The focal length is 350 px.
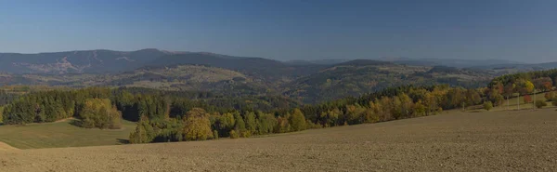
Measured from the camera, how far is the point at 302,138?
48625 millimetres

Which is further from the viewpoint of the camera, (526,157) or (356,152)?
(356,152)

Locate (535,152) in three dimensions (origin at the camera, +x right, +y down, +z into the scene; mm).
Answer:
(16857, 4328, 22750)

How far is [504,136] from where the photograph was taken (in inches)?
1249

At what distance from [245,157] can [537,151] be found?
2116 cm

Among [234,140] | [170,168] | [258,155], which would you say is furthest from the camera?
[234,140]

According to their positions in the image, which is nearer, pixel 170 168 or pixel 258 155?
pixel 170 168

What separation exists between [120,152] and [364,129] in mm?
38960

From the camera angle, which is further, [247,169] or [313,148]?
[313,148]

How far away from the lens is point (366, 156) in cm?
2584

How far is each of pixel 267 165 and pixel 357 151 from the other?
833 centimetres

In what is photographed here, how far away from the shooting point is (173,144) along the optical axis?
4934 cm

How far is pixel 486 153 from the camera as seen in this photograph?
2372cm

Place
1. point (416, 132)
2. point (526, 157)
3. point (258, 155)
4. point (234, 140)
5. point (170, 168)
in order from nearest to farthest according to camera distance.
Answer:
point (526, 157), point (170, 168), point (258, 155), point (416, 132), point (234, 140)

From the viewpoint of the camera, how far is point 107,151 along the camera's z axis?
3938 cm

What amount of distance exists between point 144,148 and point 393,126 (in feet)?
130

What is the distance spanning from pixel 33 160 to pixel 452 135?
4002cm

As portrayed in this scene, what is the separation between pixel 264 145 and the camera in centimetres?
3938

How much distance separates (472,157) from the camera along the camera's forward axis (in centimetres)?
2291

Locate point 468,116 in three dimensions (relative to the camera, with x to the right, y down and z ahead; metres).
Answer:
(37.06, 5.98, 67.62)

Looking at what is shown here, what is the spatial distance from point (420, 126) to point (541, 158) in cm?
3091

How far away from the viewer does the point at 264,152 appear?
107 ft

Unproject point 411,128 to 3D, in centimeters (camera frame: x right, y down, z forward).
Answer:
(1887, 605, 4906)
